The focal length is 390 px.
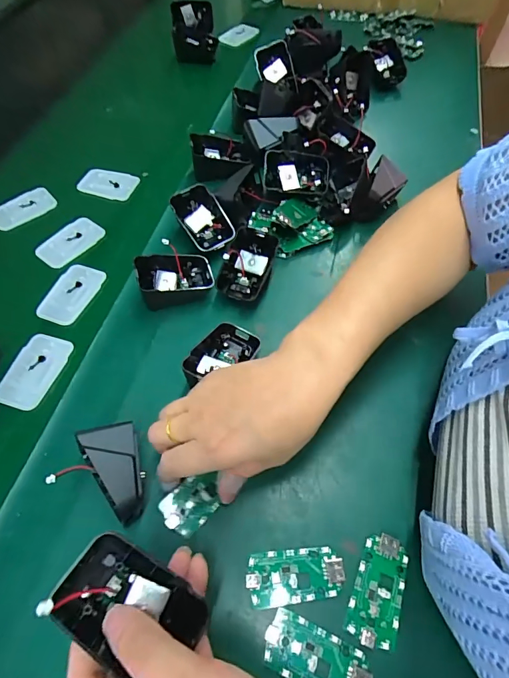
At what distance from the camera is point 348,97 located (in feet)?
1.708

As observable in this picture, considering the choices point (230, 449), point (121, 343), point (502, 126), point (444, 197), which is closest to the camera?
point (230, 449)

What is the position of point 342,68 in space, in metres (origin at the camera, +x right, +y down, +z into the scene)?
(0.111, -0.344, 0.493)

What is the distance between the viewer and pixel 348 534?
27.2 centimetres

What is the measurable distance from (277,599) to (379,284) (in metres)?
0.220

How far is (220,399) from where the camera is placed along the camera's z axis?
24.7 cm

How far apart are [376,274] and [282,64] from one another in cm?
40.7

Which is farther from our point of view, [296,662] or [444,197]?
[444,197]

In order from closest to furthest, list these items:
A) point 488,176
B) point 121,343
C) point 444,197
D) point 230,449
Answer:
point 230,449 < point 488,176 < point 444,197 < point 121,343

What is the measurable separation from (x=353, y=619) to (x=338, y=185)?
40.0 cm

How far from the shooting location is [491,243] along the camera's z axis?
0.267 metres

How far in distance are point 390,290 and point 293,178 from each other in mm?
222

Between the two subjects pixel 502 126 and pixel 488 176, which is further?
pixel 502 126

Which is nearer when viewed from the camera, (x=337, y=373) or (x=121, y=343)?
(x=337, y=373)

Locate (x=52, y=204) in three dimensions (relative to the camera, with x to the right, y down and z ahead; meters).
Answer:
(-0.238, -0.159, 0.456)

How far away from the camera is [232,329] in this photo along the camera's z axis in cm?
33.9

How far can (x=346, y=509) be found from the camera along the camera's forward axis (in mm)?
282

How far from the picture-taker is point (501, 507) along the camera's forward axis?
7.56 inches

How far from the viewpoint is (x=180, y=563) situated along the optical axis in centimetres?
22.2

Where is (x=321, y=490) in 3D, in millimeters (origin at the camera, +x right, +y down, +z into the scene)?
(50, 113, 289)

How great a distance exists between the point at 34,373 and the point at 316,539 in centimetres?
27.2

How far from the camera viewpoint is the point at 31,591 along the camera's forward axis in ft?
0.856

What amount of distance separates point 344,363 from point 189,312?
18.1 cm
